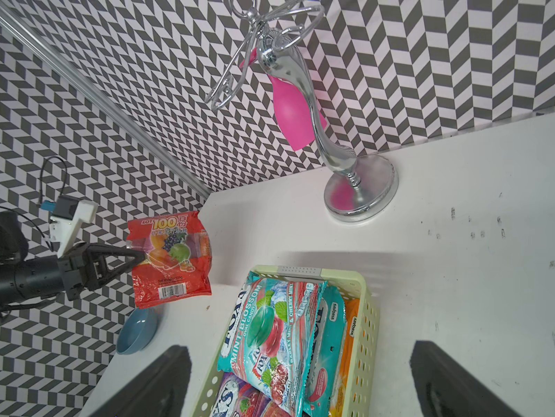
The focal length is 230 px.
> I need the approach-axis distance from the fingertips to the pale green basket at (348, 280). Give it in mm. Leave out the unit.
161
> In which direction and by how much should the end effector translate sideways to align with the pale green basket at (348, 280)? Give it in mm. Leave out the unit. Count right as positive.
+75
> Can you see if the orange bag at (170, 277) is left of the fingertips? Yes or no?
Yes
> Please tell me the depth of the orange bag at (170, 277) as seen from the camera. Give it in mm. Leave out the unit.
455
